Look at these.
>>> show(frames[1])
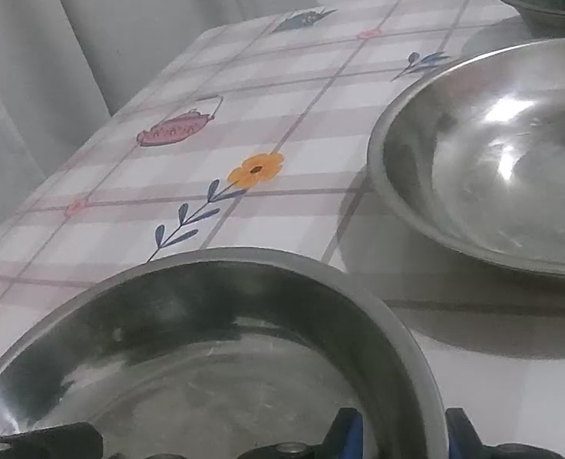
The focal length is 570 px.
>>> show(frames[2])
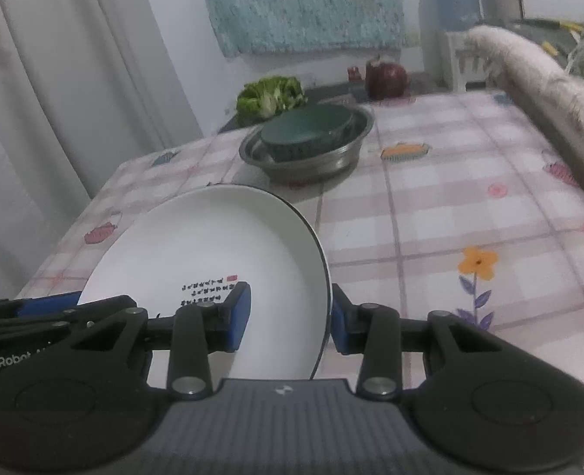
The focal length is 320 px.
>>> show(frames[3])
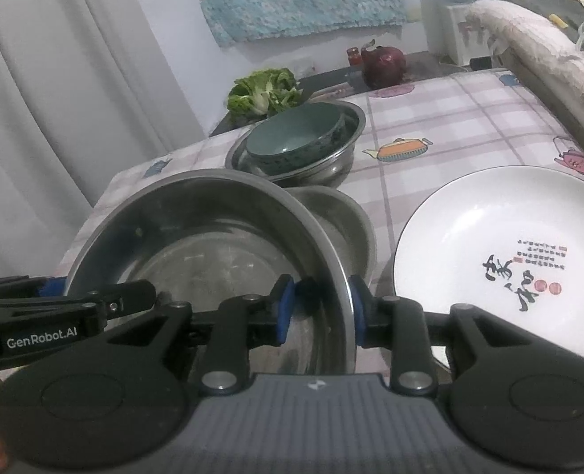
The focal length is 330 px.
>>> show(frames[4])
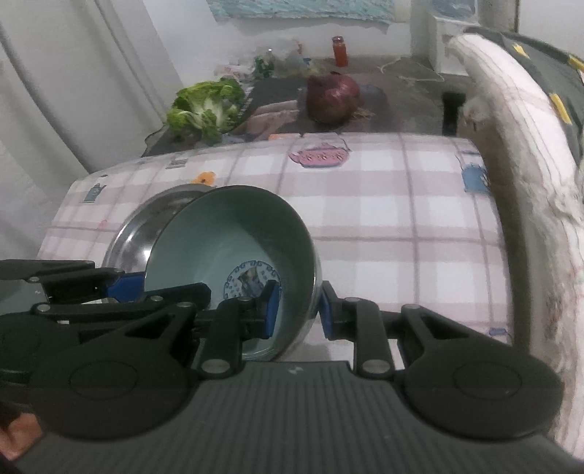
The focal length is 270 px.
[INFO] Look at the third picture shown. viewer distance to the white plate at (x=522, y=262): 8in.
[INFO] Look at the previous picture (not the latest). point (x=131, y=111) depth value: 61in.
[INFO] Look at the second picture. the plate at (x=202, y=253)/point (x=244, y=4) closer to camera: The plate at (x=202, y=253).
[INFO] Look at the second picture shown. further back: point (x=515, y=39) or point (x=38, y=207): Point (x=38, y=207).
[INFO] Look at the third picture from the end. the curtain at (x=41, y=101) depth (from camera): 38in.
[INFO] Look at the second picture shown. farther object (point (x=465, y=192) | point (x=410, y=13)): Point (x=410, y=13).
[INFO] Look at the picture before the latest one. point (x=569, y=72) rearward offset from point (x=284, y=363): 4in.
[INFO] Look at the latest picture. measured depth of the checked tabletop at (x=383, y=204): 10in.
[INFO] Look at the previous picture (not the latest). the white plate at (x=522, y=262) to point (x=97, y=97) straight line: 70in.
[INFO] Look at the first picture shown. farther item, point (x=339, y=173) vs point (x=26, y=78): Point (x=26, y=78).
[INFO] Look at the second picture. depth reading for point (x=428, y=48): 65in.
